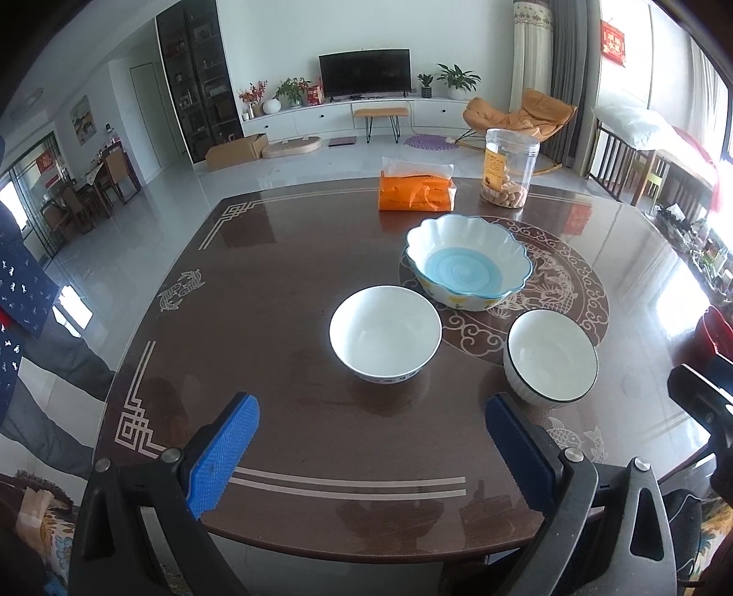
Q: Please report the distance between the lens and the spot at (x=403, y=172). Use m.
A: Roughly 0.483m.
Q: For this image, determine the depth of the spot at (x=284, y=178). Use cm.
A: Roughly 194.4cm.
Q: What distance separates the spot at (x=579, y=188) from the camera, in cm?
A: Roughly 163.7cm.
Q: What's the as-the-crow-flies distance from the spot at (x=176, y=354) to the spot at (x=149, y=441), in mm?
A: Roughly 137mm.
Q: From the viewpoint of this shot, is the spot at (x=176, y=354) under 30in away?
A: Yep.
